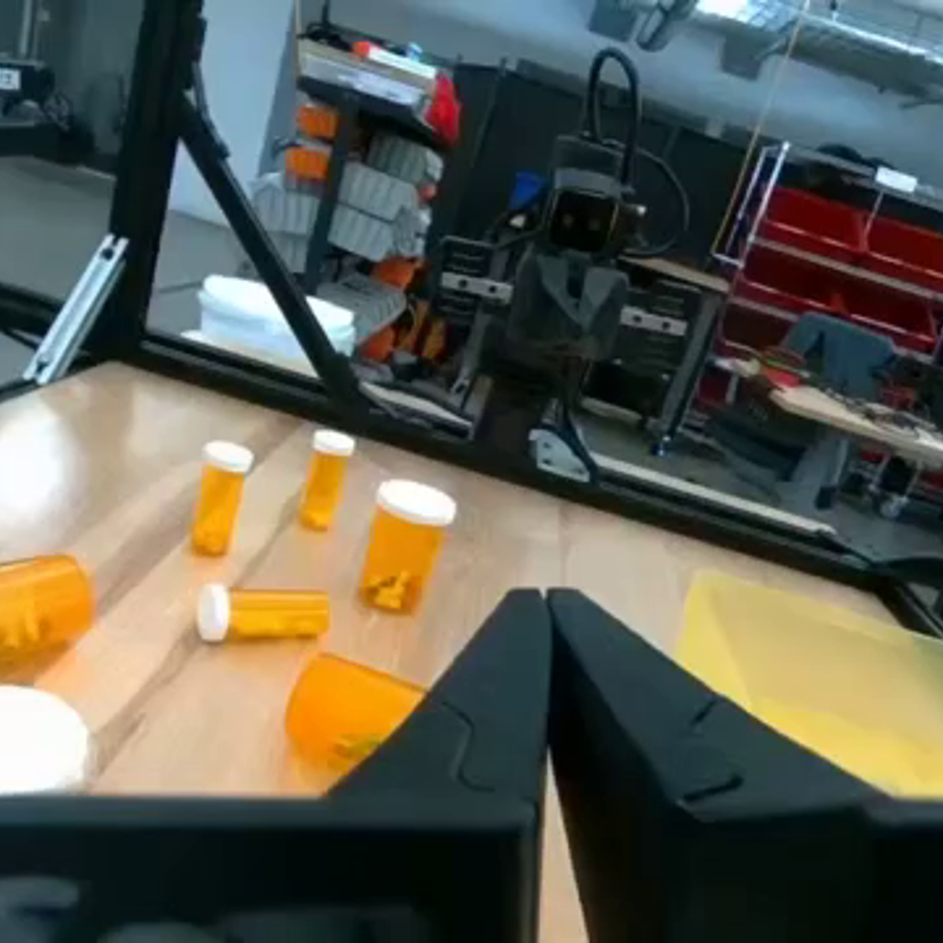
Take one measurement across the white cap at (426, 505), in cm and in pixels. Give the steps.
Actual size ≈ 4.3 cm
Opposite edges: (377, 493), (453, 512)
Apparent size = √((453 - 377)² + (512 - 493)²) = 78 px
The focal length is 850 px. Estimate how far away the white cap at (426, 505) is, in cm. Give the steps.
Distance = focal length × actual size / apparent size = 850 × 4.3 / 78 = 46.9 cm
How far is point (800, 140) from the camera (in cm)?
472.8
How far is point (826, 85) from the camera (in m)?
4.703
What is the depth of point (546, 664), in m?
0.081
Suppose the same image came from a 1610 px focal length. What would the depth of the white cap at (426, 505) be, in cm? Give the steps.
Distance = focal length × actual size / apparent size = 1610 × 4.3 / 78 = 88.8 cm
